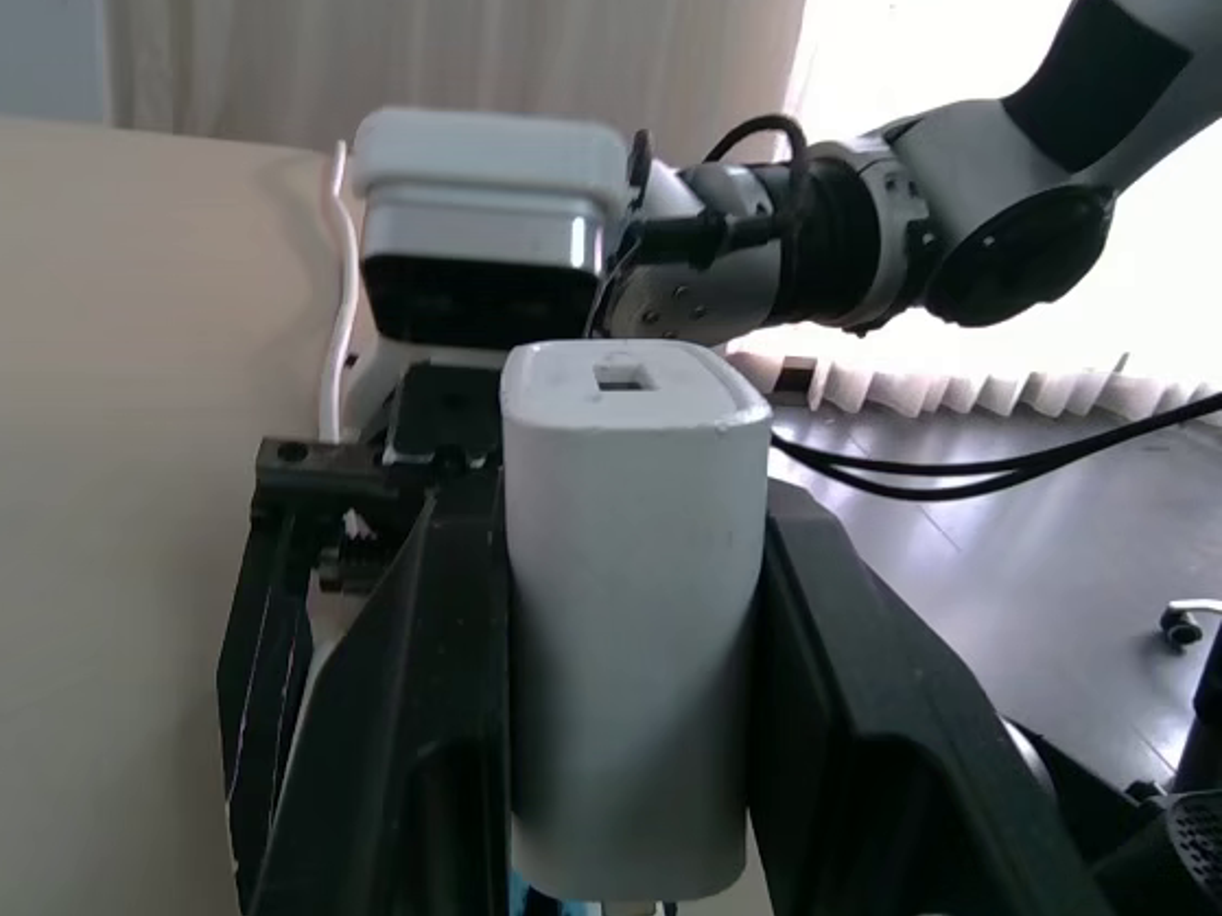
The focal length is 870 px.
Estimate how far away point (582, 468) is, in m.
0.07
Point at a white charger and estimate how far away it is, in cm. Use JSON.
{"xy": [626, 624], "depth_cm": 7.0}
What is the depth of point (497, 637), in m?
0.07
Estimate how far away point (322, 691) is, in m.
0.06
